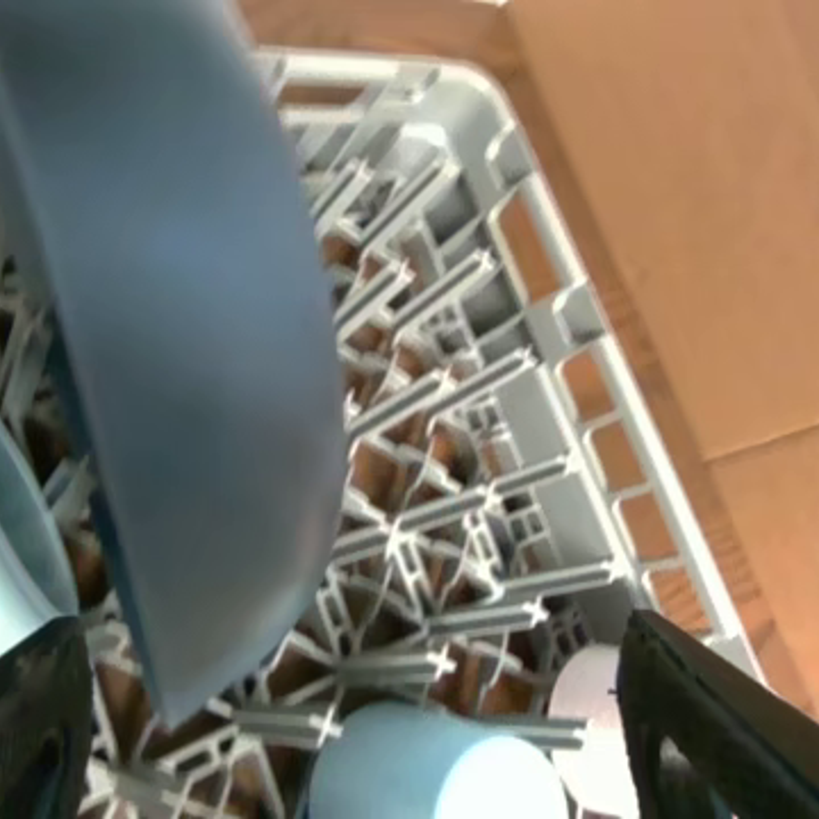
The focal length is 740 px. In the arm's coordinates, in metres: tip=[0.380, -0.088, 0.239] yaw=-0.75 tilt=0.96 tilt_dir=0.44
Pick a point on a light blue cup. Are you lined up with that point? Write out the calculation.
Light blue cup: at (417, 763)
Spot straight below the gripper: (76, 719)
Offset right in the image ≈ 0.114 m
Offset up in the image ≈ -0.014 m
Image right, in the arm's axes = (cos(yaw), sin(yaw)) = (cos(-0.75), sin(-0.75)) = (0.732, -0.682)
Image up, in the arm's axes = (-sin(yaw), cos(yaw)) = (0.682, 0.732)
Move = offset right * image right + offset up * image up = 0.114 * (0.732, -0.682) + (-0.014) * (0.682, 0.732) = (0.074, -0.088) m
Goal = tip + move = (0.380, -0.088) + (0.074, -0.088) = (0.454, -0.176) m
Length of the move = sqrt(0.074^2 + (-0.088)^2) = 0.115 m
Lined up (within 0.02 m)? 0.115 >= 0.02, so no
